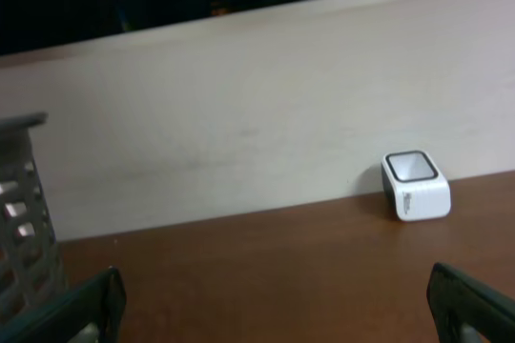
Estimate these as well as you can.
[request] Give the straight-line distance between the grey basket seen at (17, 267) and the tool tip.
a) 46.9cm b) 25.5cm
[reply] b
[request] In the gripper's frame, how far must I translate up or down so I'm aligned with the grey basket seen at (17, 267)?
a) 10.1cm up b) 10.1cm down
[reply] b
